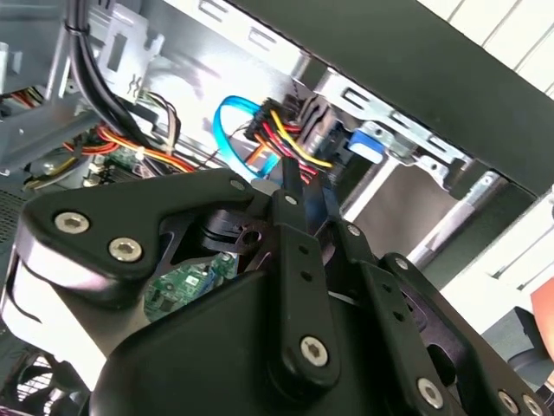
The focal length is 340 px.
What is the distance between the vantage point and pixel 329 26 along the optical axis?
13.2 cm

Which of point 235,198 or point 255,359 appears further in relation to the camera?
point 235,198

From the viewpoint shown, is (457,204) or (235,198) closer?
(235,198)

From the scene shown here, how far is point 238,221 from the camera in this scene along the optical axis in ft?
0.360

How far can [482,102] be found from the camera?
5.68 inches

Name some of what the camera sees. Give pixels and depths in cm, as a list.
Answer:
- black case wall (415, 70): 13.9 cm
- disk (363, 143): 16.7 cm

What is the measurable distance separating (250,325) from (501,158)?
14.5cm

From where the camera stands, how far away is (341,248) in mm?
114

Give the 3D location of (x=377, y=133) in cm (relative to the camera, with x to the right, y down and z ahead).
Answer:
(5.0, -3.5, 16.8)

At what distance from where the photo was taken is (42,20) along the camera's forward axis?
0.242m

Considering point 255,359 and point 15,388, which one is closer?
point 255,359

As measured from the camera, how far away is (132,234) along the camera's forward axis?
0.074 meters

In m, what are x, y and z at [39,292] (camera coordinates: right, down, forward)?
(-0.049, 0.018, 0.070)

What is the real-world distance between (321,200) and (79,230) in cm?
9.3

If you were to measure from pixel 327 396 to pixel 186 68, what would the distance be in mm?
302

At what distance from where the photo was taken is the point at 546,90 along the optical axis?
0.310 metres

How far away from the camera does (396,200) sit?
278 millimetres

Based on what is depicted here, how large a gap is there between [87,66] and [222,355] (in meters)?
0.185
